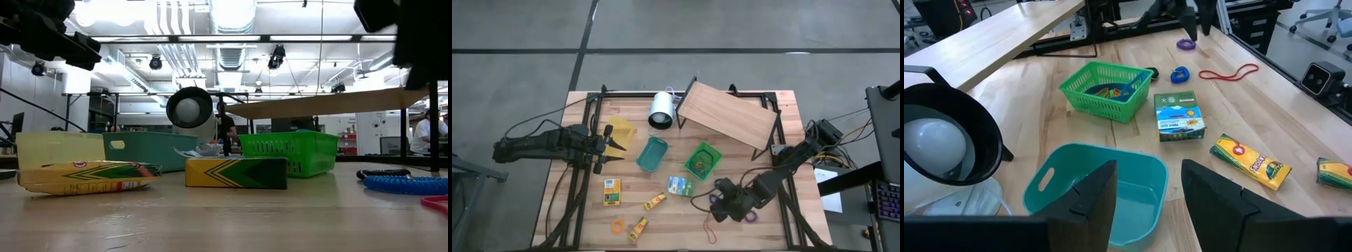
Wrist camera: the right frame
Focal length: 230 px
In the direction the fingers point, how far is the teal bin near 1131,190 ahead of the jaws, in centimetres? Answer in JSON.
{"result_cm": 16.3}
